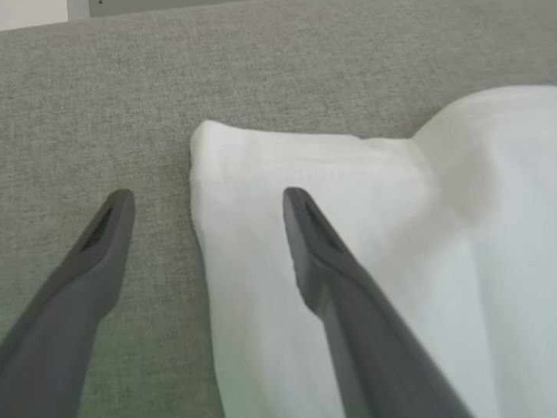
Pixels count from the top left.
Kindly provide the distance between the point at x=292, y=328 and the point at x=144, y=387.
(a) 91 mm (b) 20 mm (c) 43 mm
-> c
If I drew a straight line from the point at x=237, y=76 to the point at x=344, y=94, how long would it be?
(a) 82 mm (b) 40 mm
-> b
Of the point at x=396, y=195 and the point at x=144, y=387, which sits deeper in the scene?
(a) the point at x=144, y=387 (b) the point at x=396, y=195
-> b
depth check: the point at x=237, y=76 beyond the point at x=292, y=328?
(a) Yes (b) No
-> a
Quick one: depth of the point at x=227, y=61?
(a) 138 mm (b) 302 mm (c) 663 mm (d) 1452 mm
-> a
